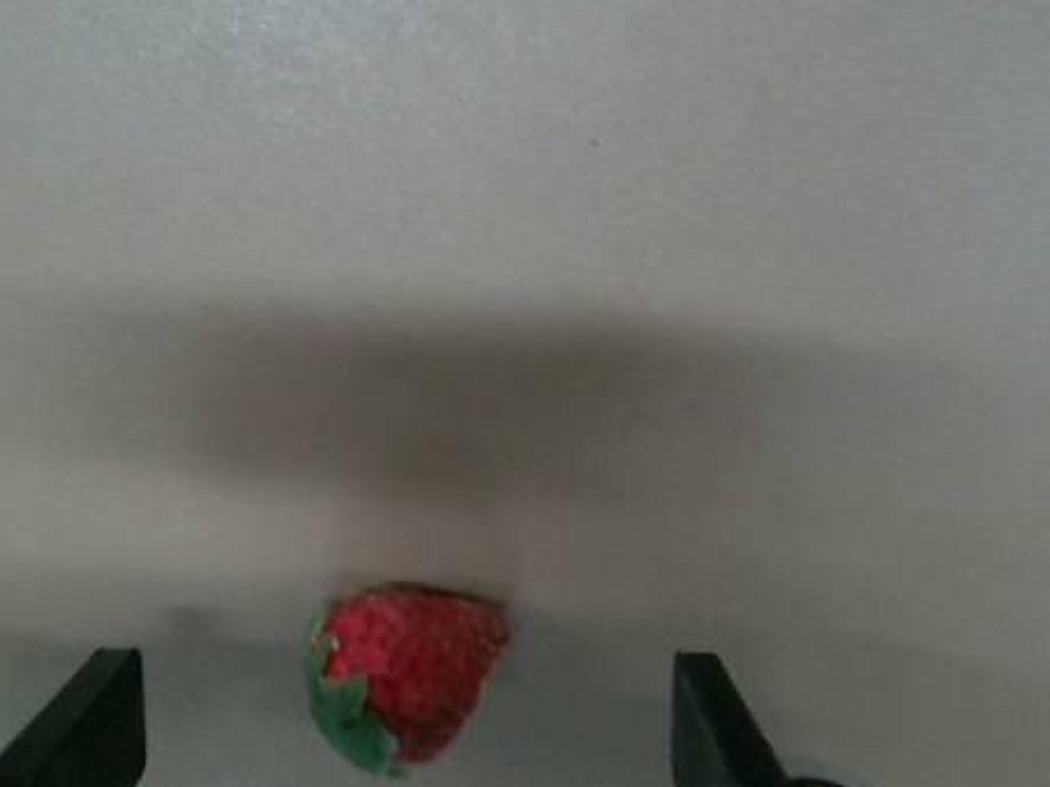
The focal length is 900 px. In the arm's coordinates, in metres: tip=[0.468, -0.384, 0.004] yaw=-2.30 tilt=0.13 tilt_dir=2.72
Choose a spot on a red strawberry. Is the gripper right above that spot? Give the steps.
Red strawberry: at (400, 658)
Going straight down, the gripper lands at: (410, 671)
Gap right in the image ≈ -0.002 m
Gap up in the image ≈ 0.011 m
Image right, in the arm's axes = (cos(yaw), sin(yaw)) = (cos(-2.30), sin(-2.30)) = (-0.666, -0.746)
Image up, in the arm's axes = (-sin(yaw), cos(yaw)) = (0.746, -0.666)
Move = gap right × image right + gap up × image up = -0.002 × (-0.666, -0.746) + 0.011 × (0.746, -0.666) = (0.010, -0.006) m
Goal = tip + move = (0.468, -0.384) + (0.010, -0.006) = (0.478, -0.390) m
Length of the move = √(0.010² + (-0.006)²) = 0.012 m
Lined up (within 0.02 m)? 0.012 < 0.02, so yes
